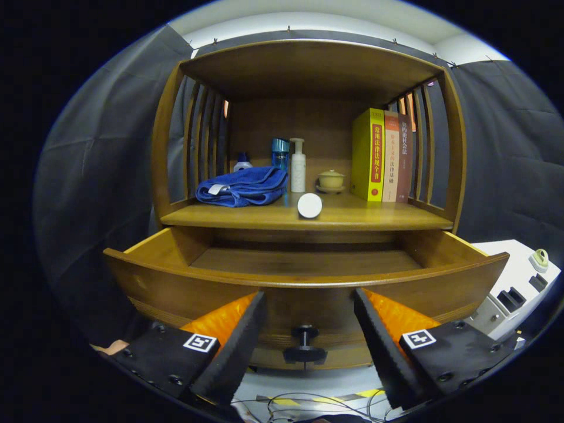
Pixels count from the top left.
Q: How far away from the viewer does the spot at (429, 223) sit in cm? No need to be exact. Spell it out.
A: Twenty-five centimetres.
Q: Compare the spot at (253, 103) with the spot at (403, 225): which one is closer to the camera?
A: The spot at (403, 225).
Q: What distance separates the spot at (430, 248) from the camera in cm? No need to be exact. Spell it out.
A: Twenty-eight centimetres.
Q: From the camera, how far is the spot at (322, 154) in cm? No need to be exact. Spell it out.
A: Fifty-eight centimetres.
Q: What's the depth of the spot at (333, 314) in this frame in cm? No need to be exact. Spell it out.
A: Fifteen centimetres.
Q: What's the distance to the spot at (291, 164) from the camera position in cm? No need to be exact. Spell it out.
A: Fifty-six centimetres.
Q: How far from the spot at (291, 164) is the spot at (429, 223) in cm? No need to be exact. Spell it out.
A: Forty-two centimetres.
